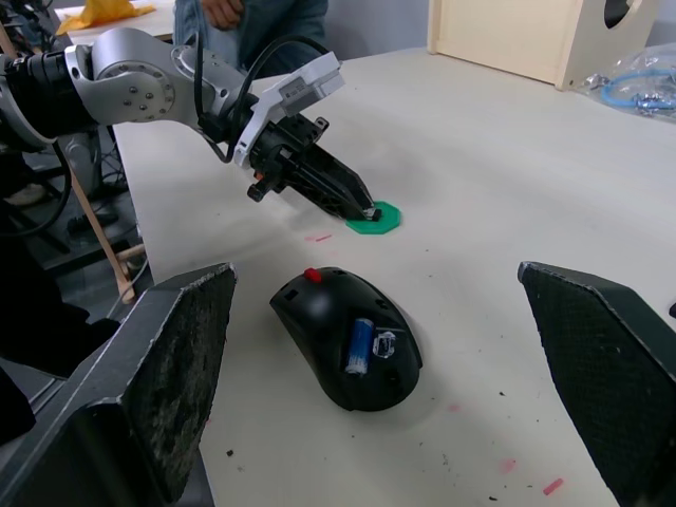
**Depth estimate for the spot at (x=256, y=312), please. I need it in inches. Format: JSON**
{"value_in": 10.9}

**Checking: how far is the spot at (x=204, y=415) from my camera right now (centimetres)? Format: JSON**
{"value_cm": 7.9}

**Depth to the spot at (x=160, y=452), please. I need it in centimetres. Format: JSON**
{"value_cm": 6.3}

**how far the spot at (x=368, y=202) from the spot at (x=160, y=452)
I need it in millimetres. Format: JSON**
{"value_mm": 297}

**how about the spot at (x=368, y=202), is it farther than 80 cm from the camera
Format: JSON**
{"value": false}

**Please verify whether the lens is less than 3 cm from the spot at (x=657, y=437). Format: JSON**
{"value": false}

